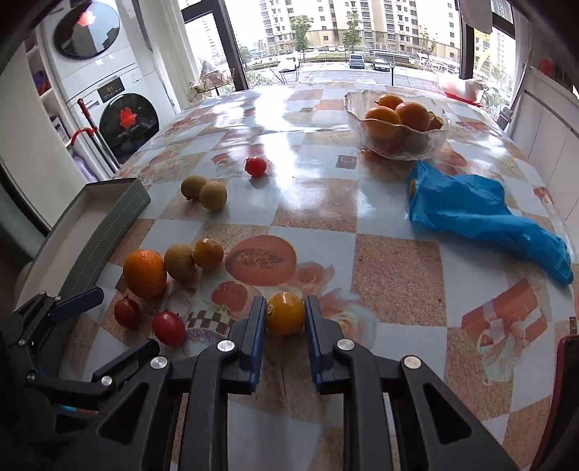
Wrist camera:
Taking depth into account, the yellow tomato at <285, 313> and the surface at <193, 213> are 15 centimeters apart.
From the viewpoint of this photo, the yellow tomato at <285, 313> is 11 centimeters away.
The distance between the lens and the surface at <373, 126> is 17 centimeters.
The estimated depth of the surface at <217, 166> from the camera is 25 centimeters.
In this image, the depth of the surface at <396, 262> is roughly 14 centimeters.
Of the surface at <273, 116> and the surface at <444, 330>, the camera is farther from the surface at <273, 116>.
